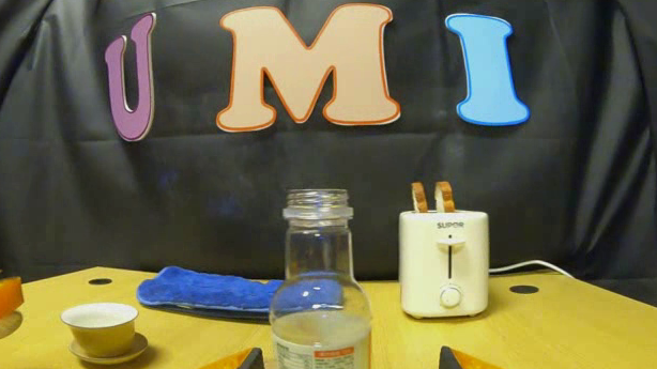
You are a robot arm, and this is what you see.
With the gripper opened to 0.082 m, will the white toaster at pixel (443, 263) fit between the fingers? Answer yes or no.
no
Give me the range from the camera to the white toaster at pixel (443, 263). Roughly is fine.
about 47 cm
